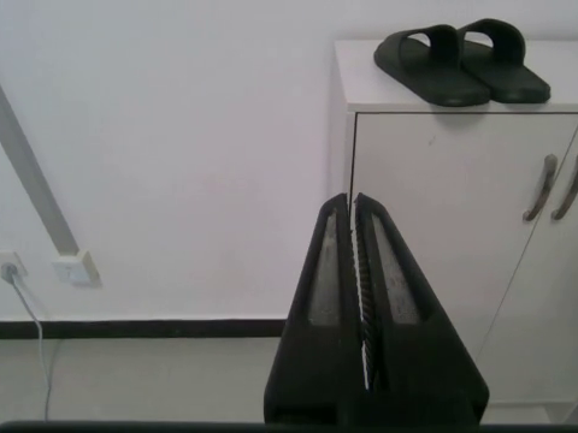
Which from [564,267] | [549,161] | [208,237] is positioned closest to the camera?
[549,161]

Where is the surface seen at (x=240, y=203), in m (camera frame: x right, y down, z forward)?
(-0.110, -0.028, 0.896)

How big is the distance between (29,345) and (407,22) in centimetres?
127.0

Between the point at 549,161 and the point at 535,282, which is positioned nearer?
the point at 549,161

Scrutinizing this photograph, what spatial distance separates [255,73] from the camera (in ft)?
2.423

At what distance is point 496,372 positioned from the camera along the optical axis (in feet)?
2.562

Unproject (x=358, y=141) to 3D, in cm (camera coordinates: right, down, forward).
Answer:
(8.2, -9.0, 46.4)

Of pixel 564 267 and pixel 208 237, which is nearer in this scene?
pixel 564 267

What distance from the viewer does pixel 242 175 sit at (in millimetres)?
855

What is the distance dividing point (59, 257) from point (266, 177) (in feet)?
1.786

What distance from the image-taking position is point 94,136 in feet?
2.669

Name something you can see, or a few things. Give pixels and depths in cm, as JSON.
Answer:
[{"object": "black slippers", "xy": [464, 60], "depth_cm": 51.7}]

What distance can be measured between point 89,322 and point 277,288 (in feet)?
1.757

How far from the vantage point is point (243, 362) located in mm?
1096

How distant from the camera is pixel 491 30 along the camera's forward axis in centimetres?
51.4

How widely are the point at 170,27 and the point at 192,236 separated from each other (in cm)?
45.5

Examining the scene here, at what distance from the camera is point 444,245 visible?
567 mm

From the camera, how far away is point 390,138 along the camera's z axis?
0.463 metres
